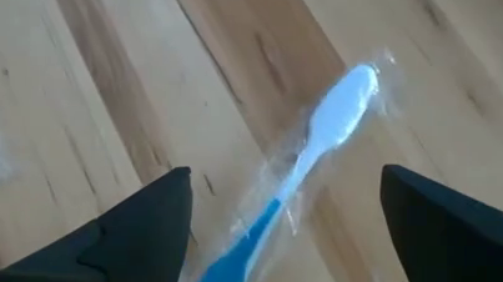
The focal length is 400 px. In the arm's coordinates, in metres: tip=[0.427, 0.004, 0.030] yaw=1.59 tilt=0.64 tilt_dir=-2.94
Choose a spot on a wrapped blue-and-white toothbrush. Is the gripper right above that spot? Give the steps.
Wrapped blue-and-white toothbrush: at (287, 186)
Going straight down, the gripper lands at: (295, 184)
Offset right in the picture ≈ -0.002 m
Offset up in the picture ≈ -0.001 m
Picture right, in the arm's axes = (cos(yaw), sin(yaw)) = (cos(1.59), sin(1.59)) = (-0.019, 1.000)
Picture up, in the arm's axes = (-sin(yaw), cos(yaw)) = (-1.000, -0.019)
Move = offset right × picture right + offset up × picture up = -0.002 × (-0.019, 1.000) + (-0.001) × (-1.000, -0.019) = (0.001, -0.002) m
New position = tip + move = (0.427, 0.004) + (0.001, -0.002) = (0.428, 0.002) m
Length of the move = √(0.001² + (-0.002)²) = 0.002 m
Lined up (within 0.02 m)? 0.002 < 0.02, so yes
